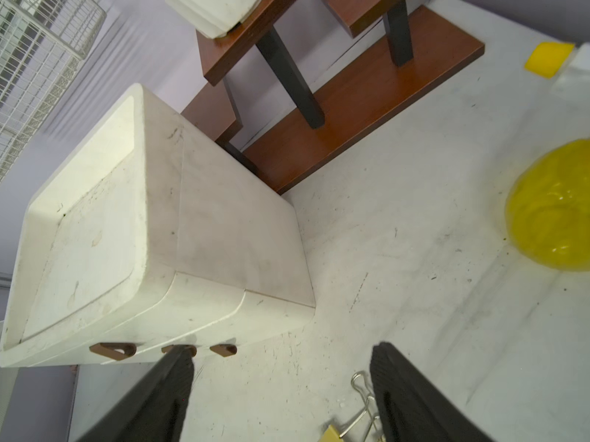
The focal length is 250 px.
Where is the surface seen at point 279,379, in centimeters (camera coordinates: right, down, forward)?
(-2.4, 20.7, 34.9)

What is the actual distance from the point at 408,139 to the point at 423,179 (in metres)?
0.068

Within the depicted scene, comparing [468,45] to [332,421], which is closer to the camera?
[332,421]

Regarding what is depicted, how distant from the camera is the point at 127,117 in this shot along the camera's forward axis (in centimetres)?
24.0

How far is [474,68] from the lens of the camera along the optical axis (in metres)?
0.362

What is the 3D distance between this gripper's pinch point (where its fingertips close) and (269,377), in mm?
309

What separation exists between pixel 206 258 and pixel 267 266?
0.095m

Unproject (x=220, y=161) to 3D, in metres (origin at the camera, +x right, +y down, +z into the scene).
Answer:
(-0.090, -0.066, 0.289)

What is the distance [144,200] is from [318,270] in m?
0.261

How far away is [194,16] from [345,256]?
32.3 centimetres

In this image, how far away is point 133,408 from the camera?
6.2 cm

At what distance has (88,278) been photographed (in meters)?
0.223

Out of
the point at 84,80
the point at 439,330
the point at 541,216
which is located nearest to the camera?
the point at 541,216

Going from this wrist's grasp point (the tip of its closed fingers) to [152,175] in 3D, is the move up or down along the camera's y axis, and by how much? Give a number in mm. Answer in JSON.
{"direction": "up", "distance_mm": 83}

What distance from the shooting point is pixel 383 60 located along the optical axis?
0.429 meters

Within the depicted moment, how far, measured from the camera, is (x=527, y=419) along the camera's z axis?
23.1 centimetres

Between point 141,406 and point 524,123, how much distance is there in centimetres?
42.4

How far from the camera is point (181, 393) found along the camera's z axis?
85 millimetres

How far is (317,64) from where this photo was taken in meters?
0.491

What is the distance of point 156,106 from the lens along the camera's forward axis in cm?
22.6

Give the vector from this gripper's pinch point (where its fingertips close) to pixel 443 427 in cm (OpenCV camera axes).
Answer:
(4.0, -0.5, -3.6)

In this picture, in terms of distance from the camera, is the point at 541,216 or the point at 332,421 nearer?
the point at 541,216

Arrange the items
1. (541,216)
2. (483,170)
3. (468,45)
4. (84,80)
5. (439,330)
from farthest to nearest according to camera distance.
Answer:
(84,80)
(468,45)
(483,170)
(439,330)
(541,216)

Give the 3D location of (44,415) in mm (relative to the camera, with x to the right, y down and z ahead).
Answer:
(-644, 465, 596)

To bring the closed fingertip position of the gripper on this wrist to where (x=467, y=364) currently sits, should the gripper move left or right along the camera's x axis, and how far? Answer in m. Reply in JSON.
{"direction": "right", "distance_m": 0.176}

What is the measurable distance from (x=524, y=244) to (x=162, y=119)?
0.366m

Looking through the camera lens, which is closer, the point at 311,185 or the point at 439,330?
the point at 439,330
